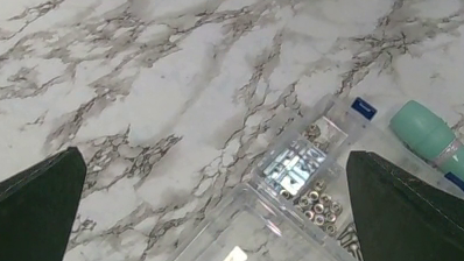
> Along the tool's pointing axis, how far past the tip is the mint-green microphone in inches?
8.2
> The mint-green microphone — left of the gripper or not?
no
